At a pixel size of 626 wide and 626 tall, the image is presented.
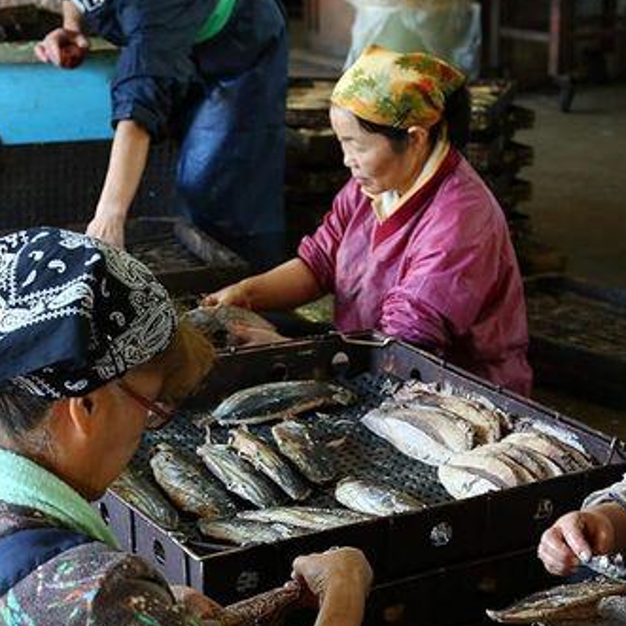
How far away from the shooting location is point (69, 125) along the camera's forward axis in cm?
591

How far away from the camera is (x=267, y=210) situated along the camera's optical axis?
602 centimetres

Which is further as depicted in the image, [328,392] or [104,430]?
[328,392]

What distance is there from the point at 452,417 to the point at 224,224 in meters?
2.45

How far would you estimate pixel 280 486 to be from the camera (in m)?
3.37

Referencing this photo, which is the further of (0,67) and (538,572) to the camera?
(0,67)

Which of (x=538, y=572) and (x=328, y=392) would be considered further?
(x=328, y=392)

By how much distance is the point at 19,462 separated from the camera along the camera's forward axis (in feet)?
6.84

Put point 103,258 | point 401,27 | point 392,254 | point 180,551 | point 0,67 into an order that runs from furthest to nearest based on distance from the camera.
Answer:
point 401,27 > point 0,67 > point 392,254 > point 180,551 > point 103,258

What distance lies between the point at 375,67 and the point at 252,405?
957 millimetres

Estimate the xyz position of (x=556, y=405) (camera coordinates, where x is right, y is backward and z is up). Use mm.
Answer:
(915, -6146, -346)

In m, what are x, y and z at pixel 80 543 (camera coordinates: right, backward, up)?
(-0.29, -2.03, -0.29)

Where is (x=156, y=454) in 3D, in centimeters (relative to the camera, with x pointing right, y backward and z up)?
(-33, -351, -30)

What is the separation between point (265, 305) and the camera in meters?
4.68

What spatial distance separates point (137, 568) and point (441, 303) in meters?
2.15

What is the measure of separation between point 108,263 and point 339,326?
243 cm

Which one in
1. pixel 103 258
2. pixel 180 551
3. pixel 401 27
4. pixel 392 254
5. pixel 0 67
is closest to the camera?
pixel 103 258

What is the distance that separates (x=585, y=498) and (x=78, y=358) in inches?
59.4

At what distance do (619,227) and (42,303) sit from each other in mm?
7015

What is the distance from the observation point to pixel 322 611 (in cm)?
251

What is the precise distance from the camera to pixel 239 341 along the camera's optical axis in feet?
14.0

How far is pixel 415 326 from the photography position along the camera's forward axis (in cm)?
407

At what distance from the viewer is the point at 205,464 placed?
3.52 m
